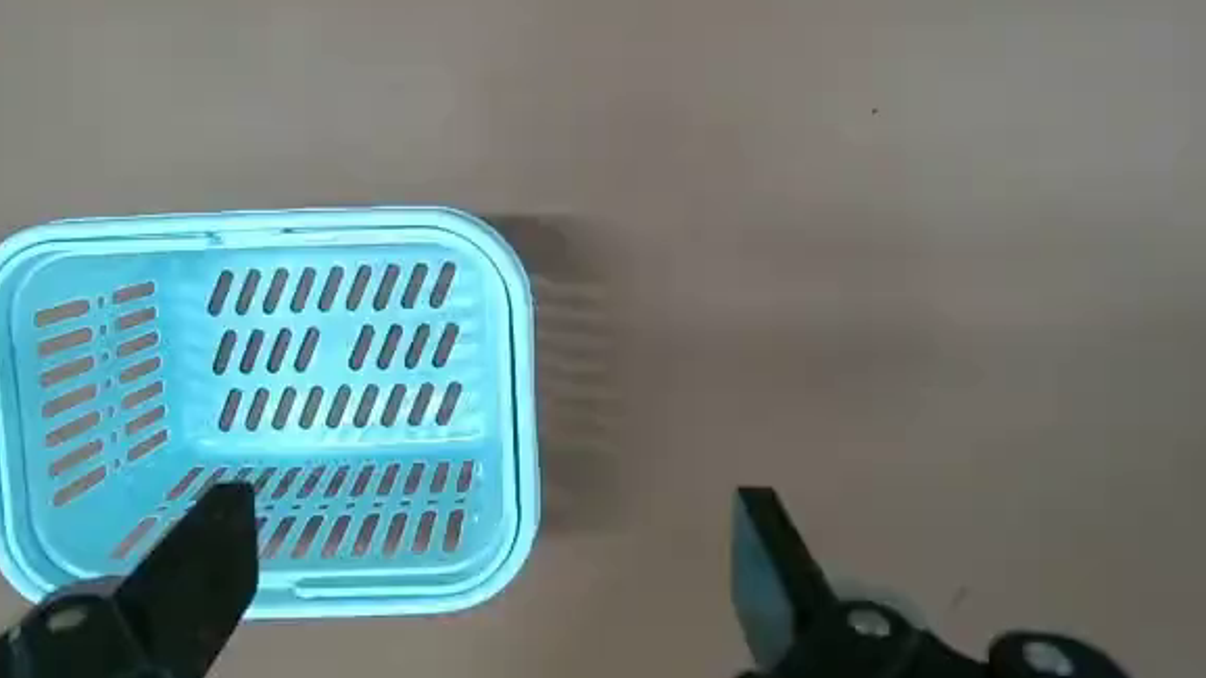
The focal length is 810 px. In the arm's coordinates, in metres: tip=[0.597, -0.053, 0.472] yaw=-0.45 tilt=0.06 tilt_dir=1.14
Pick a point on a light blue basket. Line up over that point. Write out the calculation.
Light blue basket: pixel (518, 353)
Where the gripper would land: (542, 261)
Gap right in the image ≈ -0.011 m
Gap up in the image ≈ -0.034 m
Image right, in the arm's axes = (cos(yaw), sin(yaw)) = (cos(-0.45), sin(-0.45)) = (0.900, -0.435)
Image up, in the arm's axes = (-sin(yaw), cos(yaw)) = (0.435, 0.900)
Move = gap right · image right + gap up · image up = -0.011 · (0.900, -0.435) + (-0.034) · (0.435, 0.900) = (-0.025, -0.026) m
Target = tip + move = (0.597, -0.053) + (-0.025, -0.026) = (0.572, -0.079) m
Length of the move = √((-0.025)² + (-0.026)²) = 0.036 m
Lined up before moving (within 0.02 m)? 0.036 ≥ 0.02, so no
